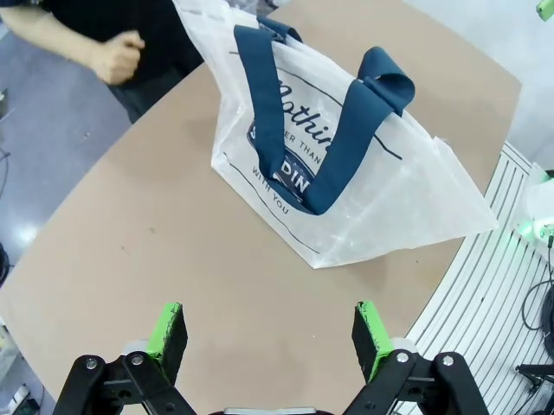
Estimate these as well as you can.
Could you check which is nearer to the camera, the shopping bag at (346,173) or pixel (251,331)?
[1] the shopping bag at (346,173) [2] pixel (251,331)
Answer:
1
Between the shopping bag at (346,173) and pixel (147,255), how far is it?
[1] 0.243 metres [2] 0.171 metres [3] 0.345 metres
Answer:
3
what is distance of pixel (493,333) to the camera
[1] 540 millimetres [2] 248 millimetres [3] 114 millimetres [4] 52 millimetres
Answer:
1
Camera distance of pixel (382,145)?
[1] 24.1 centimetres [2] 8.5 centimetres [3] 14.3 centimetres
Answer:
1
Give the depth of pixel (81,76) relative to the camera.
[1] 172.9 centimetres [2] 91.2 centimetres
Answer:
1
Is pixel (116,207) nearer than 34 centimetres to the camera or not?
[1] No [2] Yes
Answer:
1
